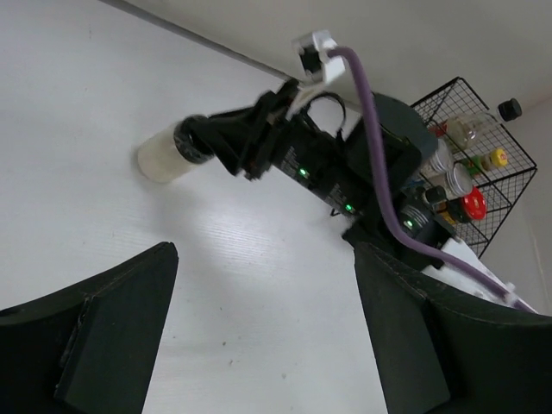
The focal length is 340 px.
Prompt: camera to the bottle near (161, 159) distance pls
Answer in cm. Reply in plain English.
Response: Depth: 44.6 centimetres.

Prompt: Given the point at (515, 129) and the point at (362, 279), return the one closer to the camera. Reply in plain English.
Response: I'd say the point at (362, 279).

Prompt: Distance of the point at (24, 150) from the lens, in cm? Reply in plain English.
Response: Estimated at 40.1 centimetres.

